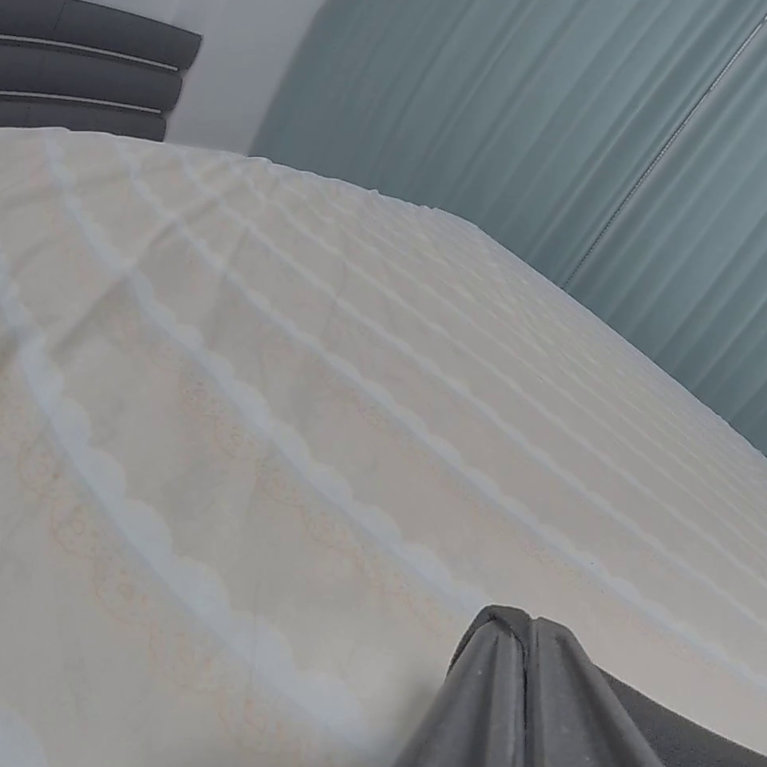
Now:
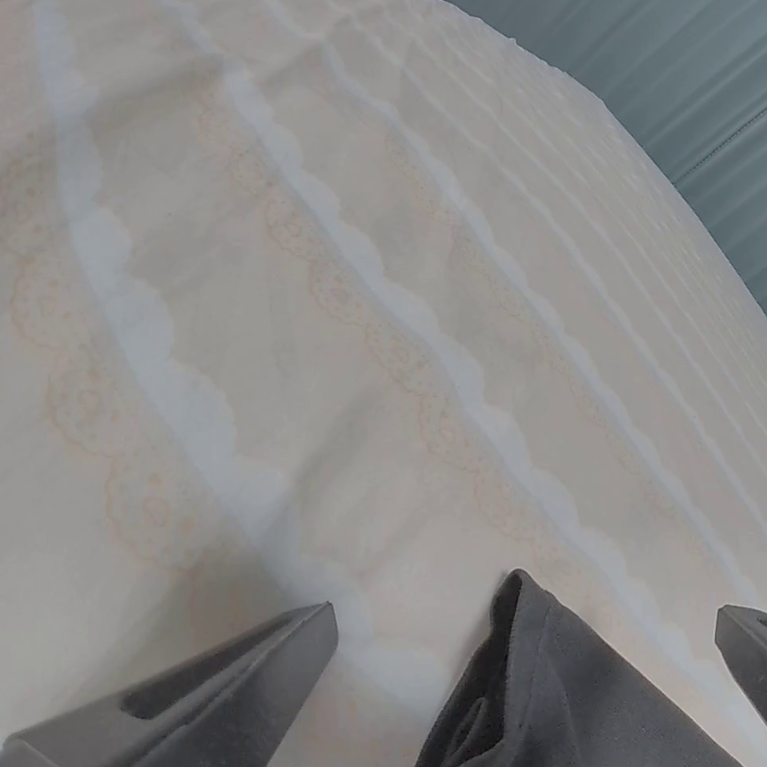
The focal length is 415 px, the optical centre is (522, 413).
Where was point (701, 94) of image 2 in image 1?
[569, 194]
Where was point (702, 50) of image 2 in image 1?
[561, 153]
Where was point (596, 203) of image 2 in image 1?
[457, 351]
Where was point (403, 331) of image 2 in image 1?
[193, 615]
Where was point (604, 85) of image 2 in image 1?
[480, 208]
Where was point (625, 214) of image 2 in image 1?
[496, 348]
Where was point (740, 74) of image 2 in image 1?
[599, 165]
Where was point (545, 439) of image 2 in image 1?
[377, 688]
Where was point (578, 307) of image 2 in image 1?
[423, 497]
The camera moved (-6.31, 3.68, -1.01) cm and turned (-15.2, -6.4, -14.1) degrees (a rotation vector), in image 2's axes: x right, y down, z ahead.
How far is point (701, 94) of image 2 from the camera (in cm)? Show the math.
Match in image 1: (569, 194)
Lens distortion: too large to triangulate
Estimated depth ≈ 109.8 cm
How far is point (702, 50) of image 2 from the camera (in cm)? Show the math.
Match in image 1: (561, 153)
Lens distortion: too large to triangulate
Estimated depth ≈ 102.3 cm
